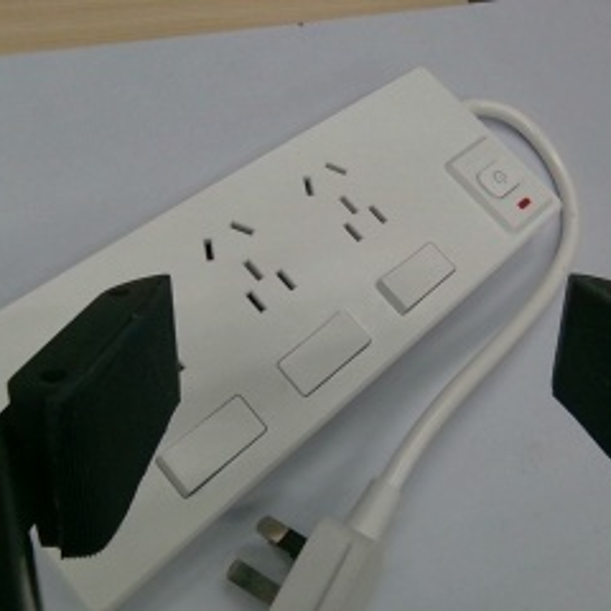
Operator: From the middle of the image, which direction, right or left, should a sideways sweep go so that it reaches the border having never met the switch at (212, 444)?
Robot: Right
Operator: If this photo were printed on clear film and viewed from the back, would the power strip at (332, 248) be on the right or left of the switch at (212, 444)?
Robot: Left
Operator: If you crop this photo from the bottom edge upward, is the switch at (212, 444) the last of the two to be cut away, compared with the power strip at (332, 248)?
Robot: No
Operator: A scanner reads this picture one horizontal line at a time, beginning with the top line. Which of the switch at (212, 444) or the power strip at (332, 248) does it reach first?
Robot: The power strip
